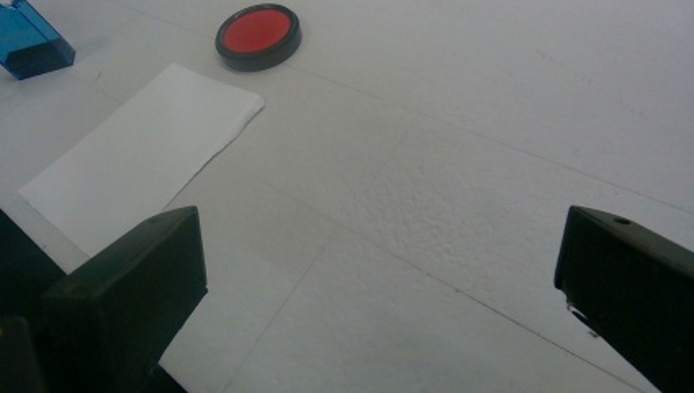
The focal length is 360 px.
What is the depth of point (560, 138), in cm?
20.3
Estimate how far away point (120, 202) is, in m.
0.227
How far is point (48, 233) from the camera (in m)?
0.223
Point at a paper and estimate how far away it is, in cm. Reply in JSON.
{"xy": [108, 184], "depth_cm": 23.7}
